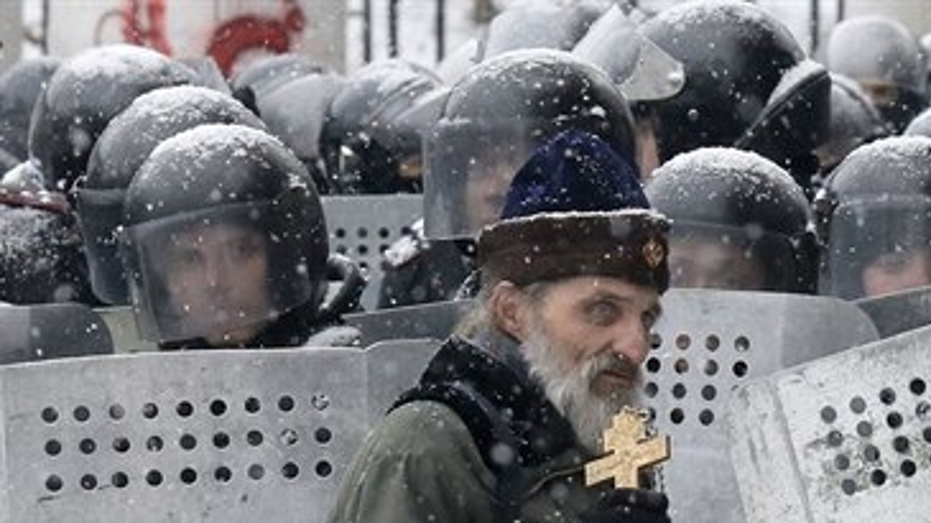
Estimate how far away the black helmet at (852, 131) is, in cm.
2250.0
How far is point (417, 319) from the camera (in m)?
15.219
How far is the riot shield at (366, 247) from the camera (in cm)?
2067.2
